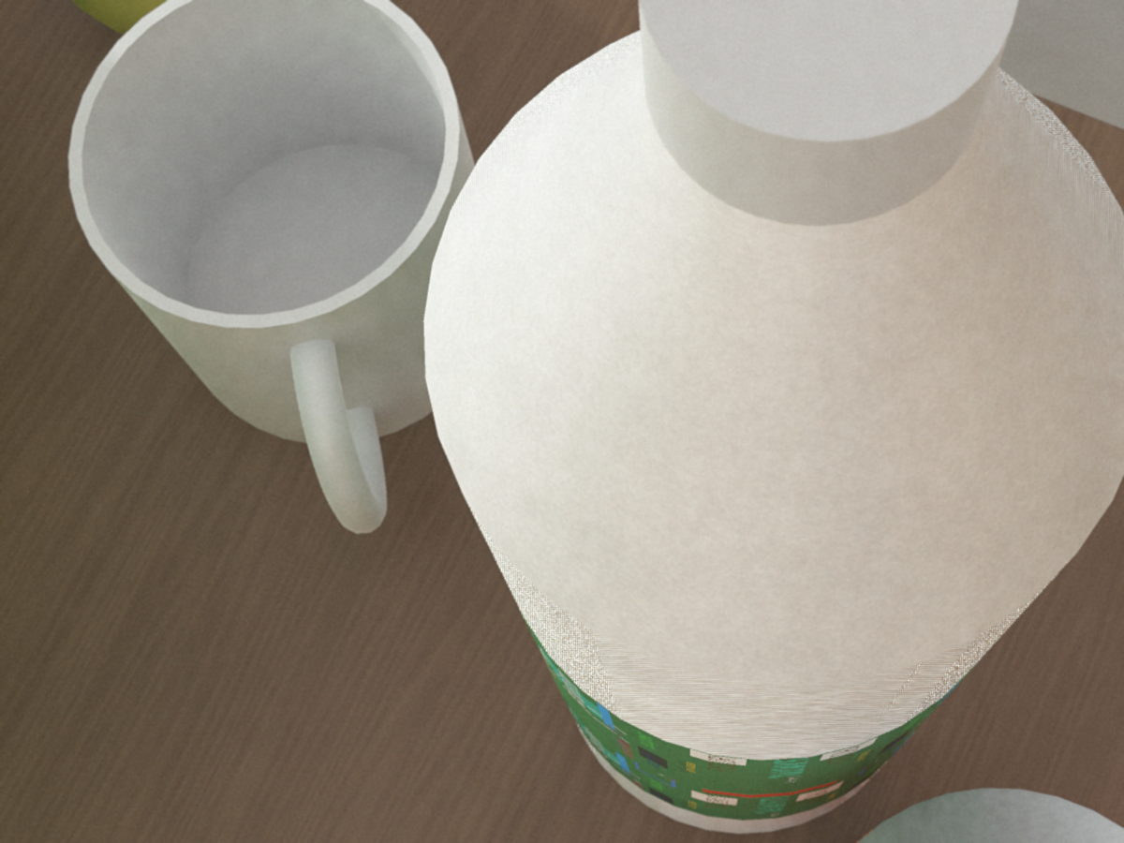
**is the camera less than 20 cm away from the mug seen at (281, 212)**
No

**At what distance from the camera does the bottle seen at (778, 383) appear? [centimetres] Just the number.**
16.6

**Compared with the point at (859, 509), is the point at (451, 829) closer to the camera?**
No

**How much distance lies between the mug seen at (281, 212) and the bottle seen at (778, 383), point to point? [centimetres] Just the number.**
32.7

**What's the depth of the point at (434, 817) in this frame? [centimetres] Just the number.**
42.7

